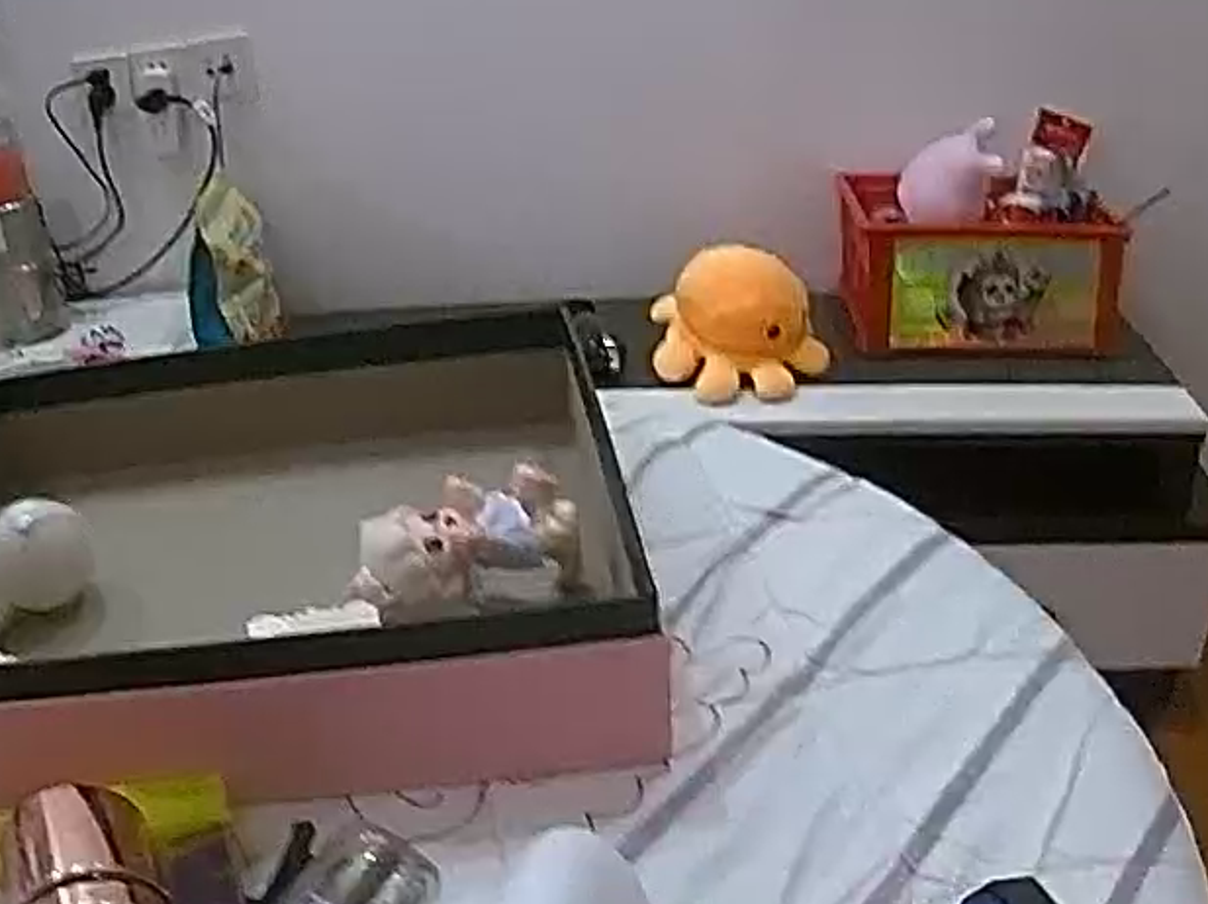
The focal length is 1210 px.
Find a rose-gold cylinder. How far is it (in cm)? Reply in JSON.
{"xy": [81, 869], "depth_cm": 29.2}
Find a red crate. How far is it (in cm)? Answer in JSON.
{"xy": [974, 267], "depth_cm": 122.0}
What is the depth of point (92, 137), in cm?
150.4
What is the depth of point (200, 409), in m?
0.542
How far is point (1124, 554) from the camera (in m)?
1.173
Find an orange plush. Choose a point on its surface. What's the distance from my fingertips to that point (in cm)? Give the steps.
Where the fingertips would meet: at (444, 883), depth ~ 12.9 cm
Orange plush: at (741, 323), depth ~ 122.4 cm
Forward = object depth - fingertip depth = 122.4 - 12.9 = 109.5 cm
Right of the fingertips ~ 32.1 cm
Down from the fingertips ~ -27.4 cm
Distance = sqrt(forward**2 + right**2 + down**2) = sqrt(109.5**2 + 32.1**2 + (-27.4)**2) = 117.4 cm
